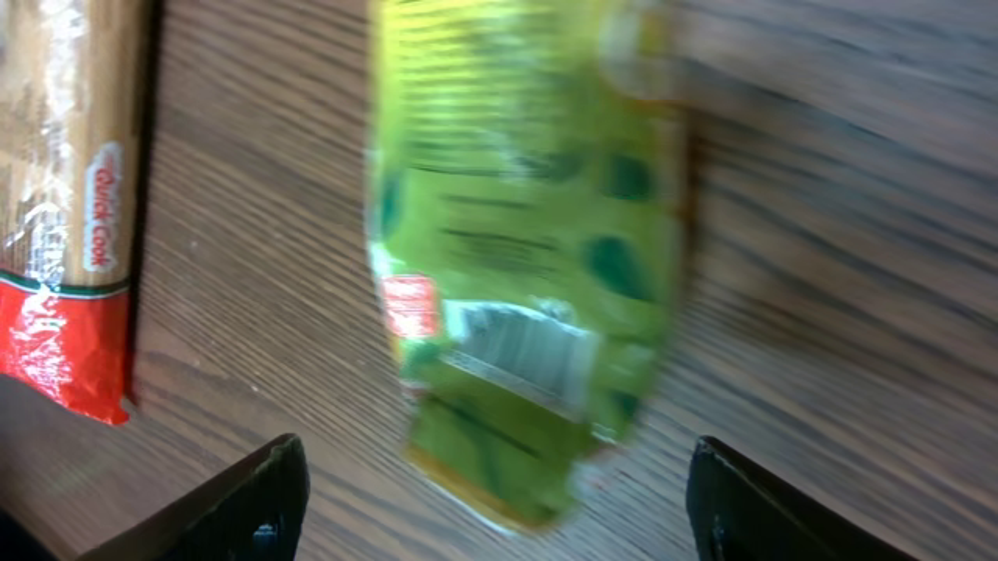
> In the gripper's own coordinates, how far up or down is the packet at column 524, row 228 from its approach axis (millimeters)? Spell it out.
Up: forty-one millimetres.
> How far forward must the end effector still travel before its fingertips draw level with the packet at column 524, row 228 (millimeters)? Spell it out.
Sixteen millimetres.
